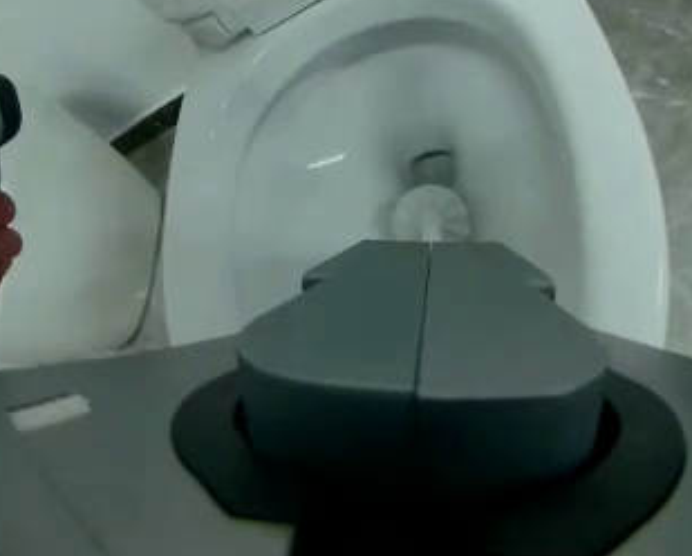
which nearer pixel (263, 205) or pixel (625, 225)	pixel (625, 225)
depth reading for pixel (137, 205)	94.2 centimetres
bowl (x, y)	(605, 160)
